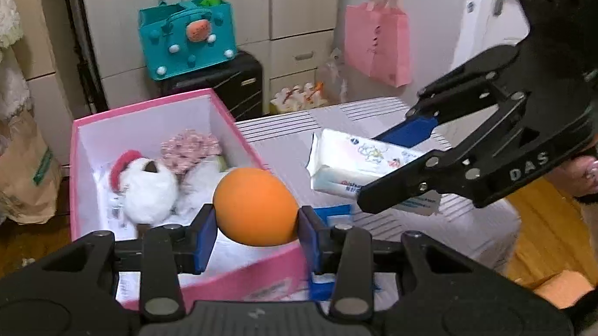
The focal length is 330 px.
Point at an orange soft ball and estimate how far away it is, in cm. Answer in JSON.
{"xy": [255, 206], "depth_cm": 14.3}
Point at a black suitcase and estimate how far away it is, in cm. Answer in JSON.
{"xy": [238, 82], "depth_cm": 105.1}
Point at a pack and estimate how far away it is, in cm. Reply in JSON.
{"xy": [359, 169], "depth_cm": 16.9}
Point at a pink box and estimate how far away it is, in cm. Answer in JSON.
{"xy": [147, 115], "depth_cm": 43.1}
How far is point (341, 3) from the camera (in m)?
1.299
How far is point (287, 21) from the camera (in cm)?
125.7
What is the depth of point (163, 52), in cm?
91.3
